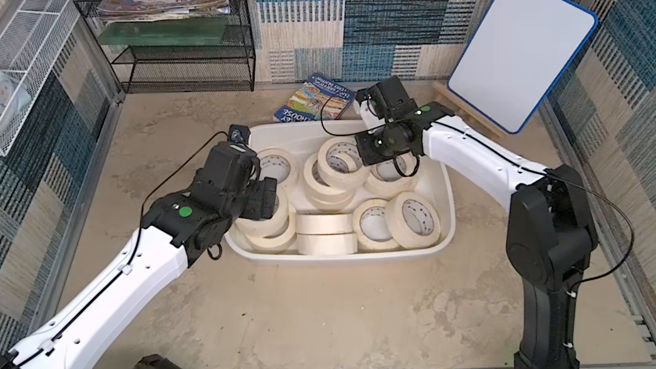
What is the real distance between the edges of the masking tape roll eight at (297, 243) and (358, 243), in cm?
11.7
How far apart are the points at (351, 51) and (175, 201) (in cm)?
76.7
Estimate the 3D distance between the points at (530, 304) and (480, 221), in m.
0.371
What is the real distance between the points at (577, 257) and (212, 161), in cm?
47.3
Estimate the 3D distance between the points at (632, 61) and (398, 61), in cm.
52.9
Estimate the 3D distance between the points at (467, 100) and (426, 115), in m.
0.429
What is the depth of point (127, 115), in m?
1.202
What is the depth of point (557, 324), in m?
0.595
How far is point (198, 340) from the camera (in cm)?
82.6
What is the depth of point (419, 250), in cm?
86.4
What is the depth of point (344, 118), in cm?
116.3
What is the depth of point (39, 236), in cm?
91.2
